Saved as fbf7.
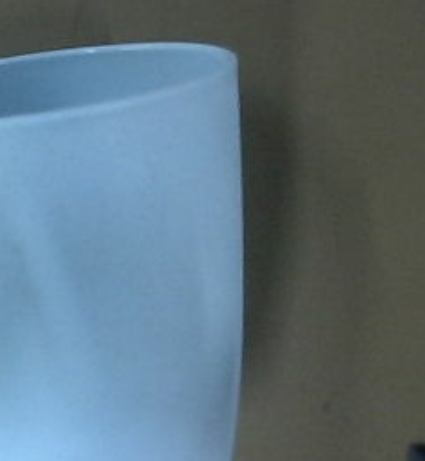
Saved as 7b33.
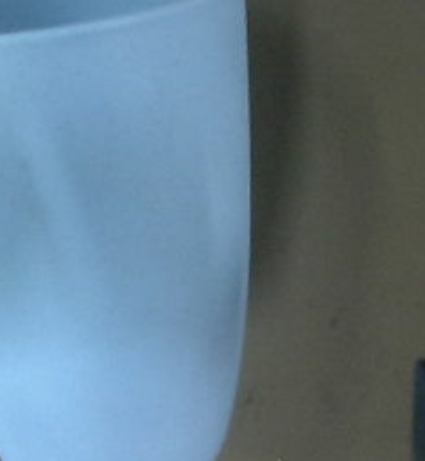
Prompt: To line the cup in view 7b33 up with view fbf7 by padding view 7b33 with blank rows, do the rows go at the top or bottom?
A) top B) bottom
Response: A) top

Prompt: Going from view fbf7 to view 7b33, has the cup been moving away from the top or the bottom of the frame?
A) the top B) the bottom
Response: B) the bottom

